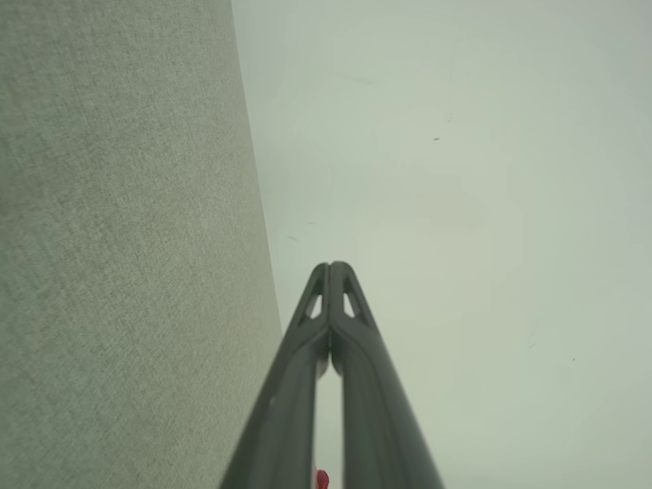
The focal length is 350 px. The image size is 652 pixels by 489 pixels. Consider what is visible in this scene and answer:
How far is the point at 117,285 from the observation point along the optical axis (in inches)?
7.93

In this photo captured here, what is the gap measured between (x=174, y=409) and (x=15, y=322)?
5.92 inches

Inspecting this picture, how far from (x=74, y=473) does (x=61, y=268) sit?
0.106m

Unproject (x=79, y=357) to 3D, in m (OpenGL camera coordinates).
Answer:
(-0.128, -0.059, -0.172)

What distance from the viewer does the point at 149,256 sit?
0.235m

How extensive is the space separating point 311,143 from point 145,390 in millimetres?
396

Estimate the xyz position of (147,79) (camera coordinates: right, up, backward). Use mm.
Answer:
(-123, 114, -240)

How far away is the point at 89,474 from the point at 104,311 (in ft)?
0.289

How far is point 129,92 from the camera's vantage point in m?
0.218

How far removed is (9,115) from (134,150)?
83 millimetres

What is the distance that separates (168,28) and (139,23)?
49mm

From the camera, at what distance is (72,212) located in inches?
6.72

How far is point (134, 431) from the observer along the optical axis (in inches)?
8.33

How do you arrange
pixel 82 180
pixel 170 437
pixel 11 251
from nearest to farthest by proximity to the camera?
pixel 11 251 → pixel 82 180 → pixel 170 437

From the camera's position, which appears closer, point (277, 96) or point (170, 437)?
point (170, 437)

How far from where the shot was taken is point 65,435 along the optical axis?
0.160 meters

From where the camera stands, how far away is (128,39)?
22.1 centimetres

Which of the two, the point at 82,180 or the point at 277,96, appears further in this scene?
the point at 277,96

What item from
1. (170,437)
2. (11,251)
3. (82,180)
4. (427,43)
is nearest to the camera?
(11,251)

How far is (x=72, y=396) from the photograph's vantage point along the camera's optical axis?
0.166 meters

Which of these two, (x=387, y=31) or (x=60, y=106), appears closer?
(x=60, y=106)

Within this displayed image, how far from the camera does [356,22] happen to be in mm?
463

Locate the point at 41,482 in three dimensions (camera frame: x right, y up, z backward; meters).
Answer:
(-0.131, -0.110, -0.145)
